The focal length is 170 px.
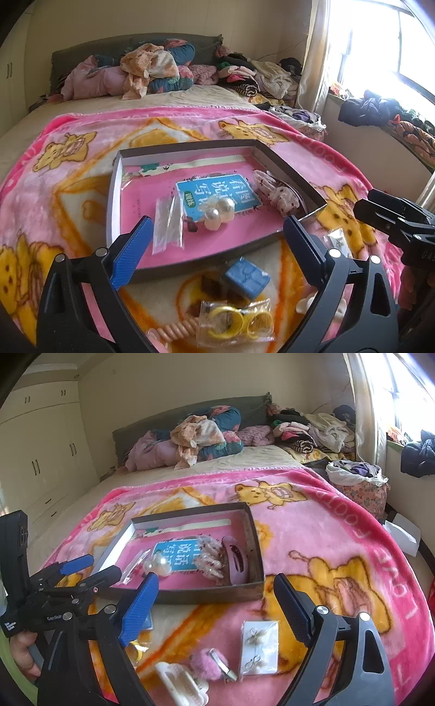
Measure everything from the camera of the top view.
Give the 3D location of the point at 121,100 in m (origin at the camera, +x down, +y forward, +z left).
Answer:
(-0.427, 0.803, 0.564)

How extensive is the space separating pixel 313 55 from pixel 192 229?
1.979m

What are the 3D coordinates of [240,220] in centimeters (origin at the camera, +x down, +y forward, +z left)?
(6.7, 22.9, -3.3)

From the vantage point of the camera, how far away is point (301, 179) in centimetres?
27.6

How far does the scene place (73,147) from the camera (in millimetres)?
321

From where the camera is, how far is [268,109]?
151.1cm

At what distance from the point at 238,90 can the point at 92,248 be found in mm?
1605

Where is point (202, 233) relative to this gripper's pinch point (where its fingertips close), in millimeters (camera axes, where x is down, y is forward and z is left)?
(43, 74, 17)

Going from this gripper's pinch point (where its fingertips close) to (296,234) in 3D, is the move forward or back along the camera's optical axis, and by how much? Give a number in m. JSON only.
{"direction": "back", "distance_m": 0.042}

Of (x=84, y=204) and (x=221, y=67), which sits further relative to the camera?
(x=221, y=67)

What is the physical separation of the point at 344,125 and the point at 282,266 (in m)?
1.712

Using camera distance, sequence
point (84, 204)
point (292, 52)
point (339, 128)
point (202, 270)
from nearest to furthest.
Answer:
point (202, 270)
point (84, 204)
point (339, 128)
point (292, 52)

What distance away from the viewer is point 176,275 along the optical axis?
0.149 meters

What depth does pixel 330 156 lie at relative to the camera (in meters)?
0.431

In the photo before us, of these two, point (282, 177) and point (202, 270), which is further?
point (282, 177)

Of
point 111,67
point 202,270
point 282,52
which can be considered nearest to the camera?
point 202,270

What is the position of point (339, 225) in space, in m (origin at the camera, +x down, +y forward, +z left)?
(0.095, 0.229, -0.220)

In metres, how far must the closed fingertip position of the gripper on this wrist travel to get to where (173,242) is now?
0.074

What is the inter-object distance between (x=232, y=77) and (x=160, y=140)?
136.0 cm

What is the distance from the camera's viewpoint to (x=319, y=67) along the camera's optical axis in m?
1.240

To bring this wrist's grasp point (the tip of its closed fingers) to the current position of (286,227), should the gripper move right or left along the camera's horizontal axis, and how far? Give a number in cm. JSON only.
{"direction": "right", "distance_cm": 4.7}

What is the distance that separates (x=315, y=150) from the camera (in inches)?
18.16

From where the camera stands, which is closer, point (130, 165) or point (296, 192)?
point (296, 192)

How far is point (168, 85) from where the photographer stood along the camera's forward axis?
978mm

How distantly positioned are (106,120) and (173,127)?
0.792 ft

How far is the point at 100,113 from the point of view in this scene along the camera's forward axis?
52.1cm

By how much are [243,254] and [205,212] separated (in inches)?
2.71
